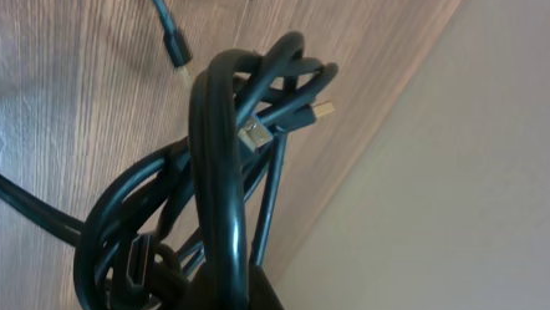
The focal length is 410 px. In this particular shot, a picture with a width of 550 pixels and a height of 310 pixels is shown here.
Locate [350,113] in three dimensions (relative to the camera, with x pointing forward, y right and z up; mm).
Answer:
(462, 82, 46)

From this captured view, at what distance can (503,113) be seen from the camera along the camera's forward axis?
43.2 cm

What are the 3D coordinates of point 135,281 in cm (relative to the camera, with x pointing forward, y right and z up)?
(10.7, -3.8, -3.5)

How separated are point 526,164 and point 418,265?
0.183 metres

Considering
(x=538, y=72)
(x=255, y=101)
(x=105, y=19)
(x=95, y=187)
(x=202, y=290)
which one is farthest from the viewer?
(x=538, y=72)

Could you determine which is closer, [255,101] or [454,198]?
[255,101]

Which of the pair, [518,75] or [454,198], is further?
[454,198]

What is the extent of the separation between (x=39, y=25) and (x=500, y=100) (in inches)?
16.64

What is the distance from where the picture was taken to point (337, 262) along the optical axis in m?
0.634

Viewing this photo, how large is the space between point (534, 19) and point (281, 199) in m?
0.318

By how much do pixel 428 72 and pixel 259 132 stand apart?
421mm

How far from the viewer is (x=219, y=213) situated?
7.5cm

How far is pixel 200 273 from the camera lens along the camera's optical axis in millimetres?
84

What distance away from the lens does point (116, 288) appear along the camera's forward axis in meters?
0.105

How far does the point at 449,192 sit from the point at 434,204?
26mm

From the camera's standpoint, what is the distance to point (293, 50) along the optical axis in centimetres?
11.1

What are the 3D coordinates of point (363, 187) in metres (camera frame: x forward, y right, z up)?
(0.574, 0.120, -0.044)

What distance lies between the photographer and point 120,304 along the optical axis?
10.6 centimetres

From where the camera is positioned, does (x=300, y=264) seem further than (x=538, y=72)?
Yes

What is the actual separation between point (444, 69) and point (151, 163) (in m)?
0.436

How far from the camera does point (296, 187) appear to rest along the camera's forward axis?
0.511 metres

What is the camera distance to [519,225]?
44.2cm

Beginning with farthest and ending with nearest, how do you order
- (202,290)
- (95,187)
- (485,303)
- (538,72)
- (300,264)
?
1. (300,264)
2. (485,303)
3. (538,72)
4. (95,187)
5. (202,290)
